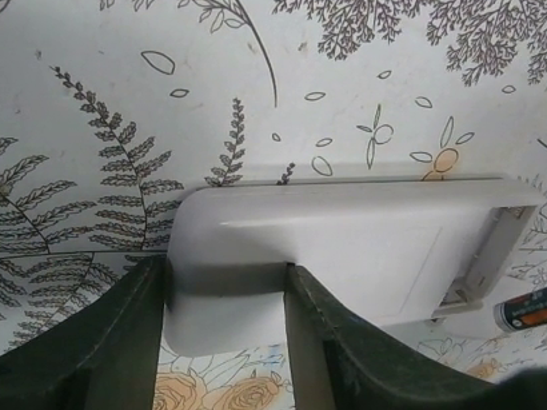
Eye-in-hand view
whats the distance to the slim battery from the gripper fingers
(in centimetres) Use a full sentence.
The straight-line distance between the gripper tips and the slim battery is 9.2 cm.
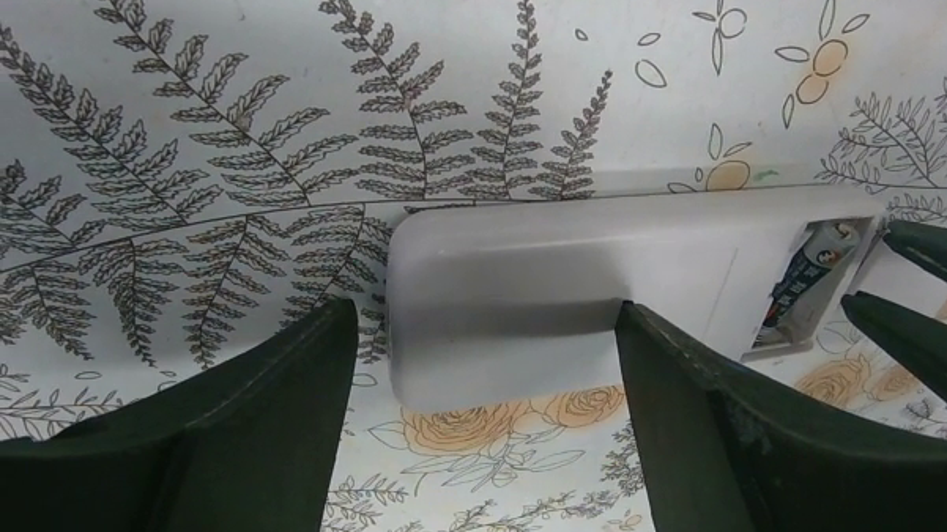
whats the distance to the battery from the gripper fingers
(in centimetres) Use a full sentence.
The straight-line distance between the gripper tips and the battery is 9.5 cm.
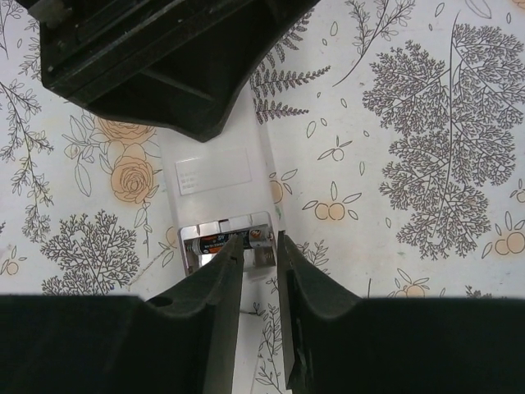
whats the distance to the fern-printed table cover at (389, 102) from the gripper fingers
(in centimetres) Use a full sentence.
The straight-line distance between the gripper tips and the fern-printed table cover is 10.7 cm.
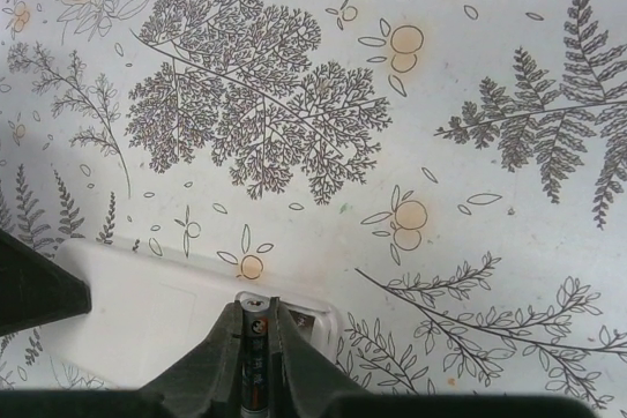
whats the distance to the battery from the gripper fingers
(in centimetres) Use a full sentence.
The straight-line distance between the gripper tips and the battery is 2.3 cm.
